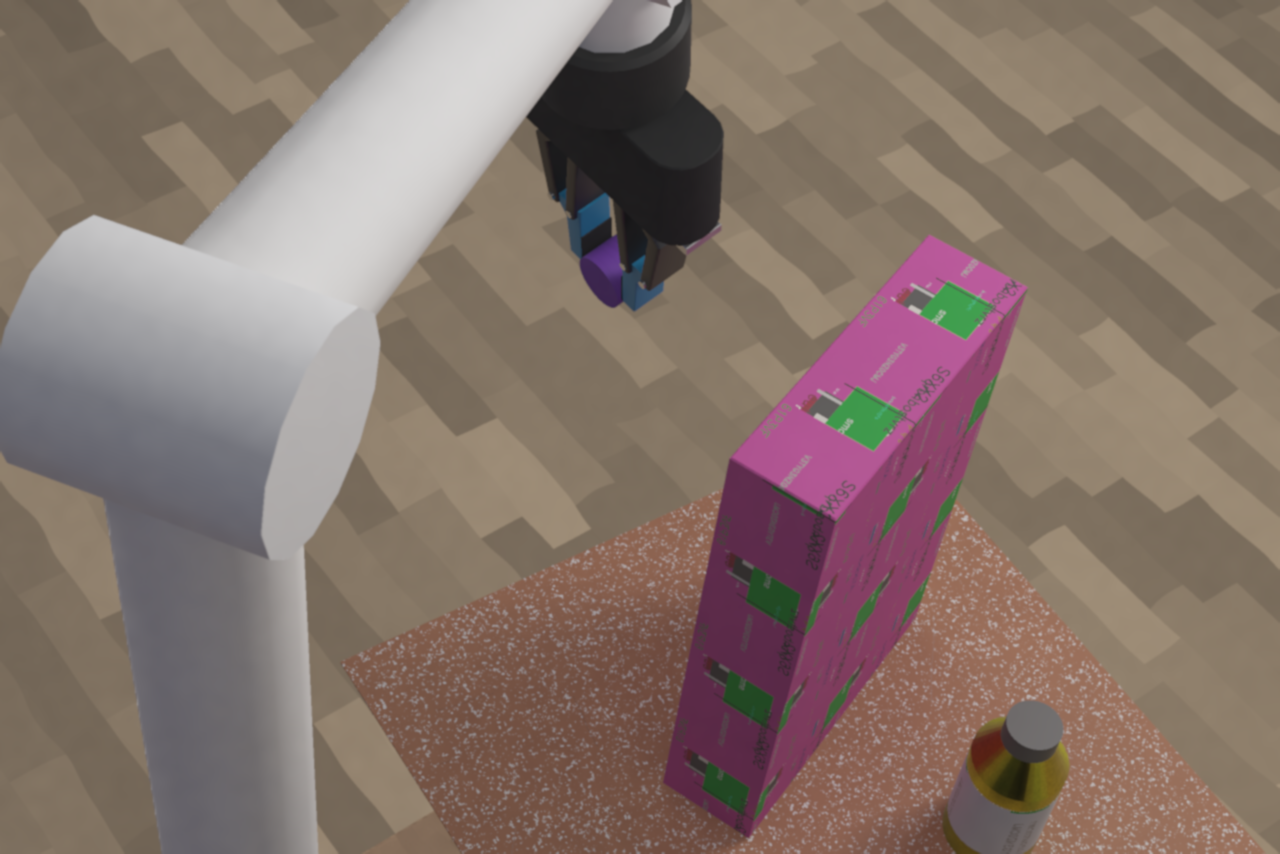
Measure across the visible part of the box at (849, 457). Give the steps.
Physical size ≈ 33.7 cm
Edges: (725, 822), (923, 241)
Apparent size = sqrt((923 - 725)^2 + (822 - 241)^2) = 614 px
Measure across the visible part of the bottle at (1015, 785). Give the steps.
Physical size ≈ 5.2 cm
Edges: (963, 762), (1055, 802)
Apparent size = sqrt((1055 - 963)^2 + (802 - 762)^2) = 100 px
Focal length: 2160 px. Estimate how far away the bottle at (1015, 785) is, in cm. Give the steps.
Distance from the camera = focal length * physical size / apparent size = 2160 * 5.2 / 100 = 112.3 cm
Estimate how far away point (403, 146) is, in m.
0.685
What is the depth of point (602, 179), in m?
1.046
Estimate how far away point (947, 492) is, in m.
1.164
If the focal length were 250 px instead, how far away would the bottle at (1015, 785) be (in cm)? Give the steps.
Distance from the camera = focal length * physical size / apparent size = 250 * 5.2 / 100 = 13.0 cm
